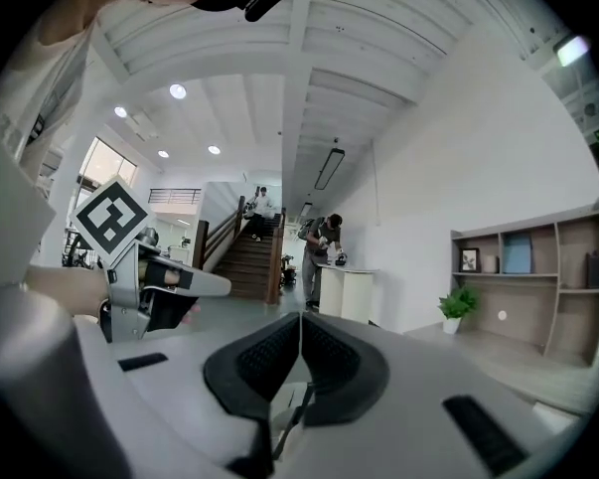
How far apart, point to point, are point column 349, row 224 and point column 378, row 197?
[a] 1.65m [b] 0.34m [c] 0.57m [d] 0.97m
d
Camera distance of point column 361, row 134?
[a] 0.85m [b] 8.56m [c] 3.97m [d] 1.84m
d
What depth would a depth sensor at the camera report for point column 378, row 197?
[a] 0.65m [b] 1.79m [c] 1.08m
b
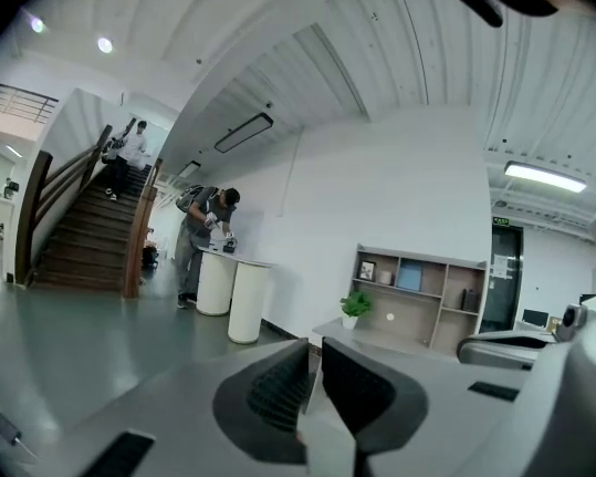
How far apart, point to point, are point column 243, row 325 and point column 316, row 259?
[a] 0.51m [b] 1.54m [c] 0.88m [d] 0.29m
c
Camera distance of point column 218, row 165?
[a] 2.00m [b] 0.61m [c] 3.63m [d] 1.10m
c
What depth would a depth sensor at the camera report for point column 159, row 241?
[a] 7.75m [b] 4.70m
b
